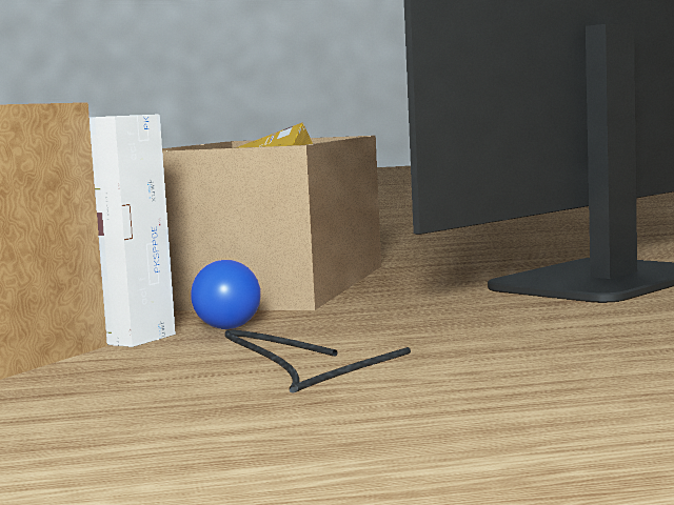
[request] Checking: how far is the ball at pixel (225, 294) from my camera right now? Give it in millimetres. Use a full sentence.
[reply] Seen from the camera, the ball at pixel (225, 294) lies at a depth of 1010 millimeters.
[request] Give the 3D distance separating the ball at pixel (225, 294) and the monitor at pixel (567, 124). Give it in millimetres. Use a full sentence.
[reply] The ball at pixel (225, 294) and the monitor at pixel (567, 124) sit about 406 millimeters from each other.
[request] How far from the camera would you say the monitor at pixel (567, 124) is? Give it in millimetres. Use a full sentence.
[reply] The distance from the camera to the monitor at pixel (567, 124) is 1134 millimeters.
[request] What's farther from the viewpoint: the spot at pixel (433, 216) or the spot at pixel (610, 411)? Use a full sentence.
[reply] Comparing how far the spot at pixel (433, 216) and the spot at pixel (610, 411) are from the camera, the farther is the spot at pixel (433, 216).
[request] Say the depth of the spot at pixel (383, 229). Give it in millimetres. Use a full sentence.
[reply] From where the picture was taken, the spot at pixel (383, 229) is about 1831 millimeters away.
